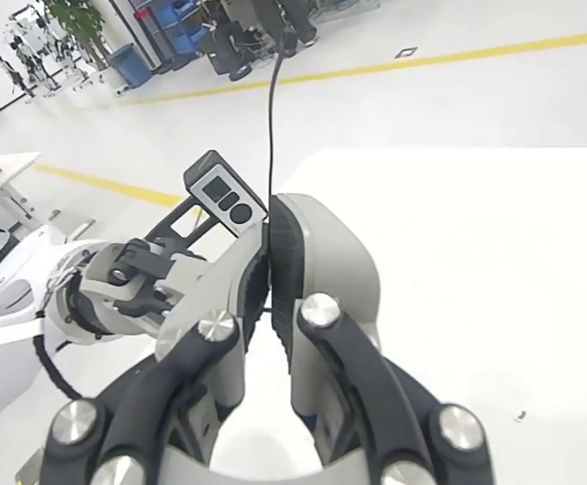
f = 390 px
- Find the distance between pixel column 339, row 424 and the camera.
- It's about 8.1 centimetres away.
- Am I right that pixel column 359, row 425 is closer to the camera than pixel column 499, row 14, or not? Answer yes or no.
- yes
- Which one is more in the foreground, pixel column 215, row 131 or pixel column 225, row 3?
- I'd say pixel column 215, row 131.
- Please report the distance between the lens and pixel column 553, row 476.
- Depth: 32.9 centimetres.
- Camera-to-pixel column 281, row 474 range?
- About 40.0 centimetres.
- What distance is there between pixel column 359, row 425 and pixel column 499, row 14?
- Roughly 305.6 centimetres.
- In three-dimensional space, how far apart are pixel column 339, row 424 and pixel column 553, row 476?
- I get 34.6 centimetres.
